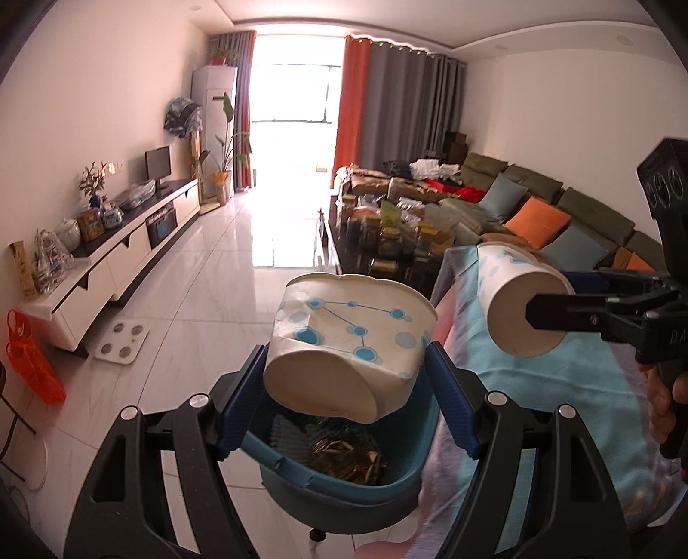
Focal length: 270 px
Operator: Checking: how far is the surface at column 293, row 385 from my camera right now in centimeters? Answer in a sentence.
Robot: Relative to the camera, the surface at column 293, row 385 sits at a depth of 9.7 centimeters.
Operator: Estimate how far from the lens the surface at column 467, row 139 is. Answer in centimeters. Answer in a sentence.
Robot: The camera is separated from the surface at column 467, row 139 by 305.6 centimeters.
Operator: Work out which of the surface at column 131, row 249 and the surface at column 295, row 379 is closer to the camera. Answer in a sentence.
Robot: Between the surface at column 131, row 249 and the surface at column 295, row 379, the one more in the foreground is the surface at column 295, row 379.
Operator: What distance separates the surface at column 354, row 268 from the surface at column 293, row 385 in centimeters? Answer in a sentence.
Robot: The 3D distance between the surface at column 354, row 268 and the surface at column 293, row 385 comes to 92.0 centimeters.
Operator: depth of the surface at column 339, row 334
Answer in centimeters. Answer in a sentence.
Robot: The range from the camera to the surface at column 339, row 334 is 11.1 centimeters.
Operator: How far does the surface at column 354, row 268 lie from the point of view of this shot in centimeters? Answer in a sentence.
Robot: The surface at column 354, row 268 is at a depth of 101.1 centimeters.
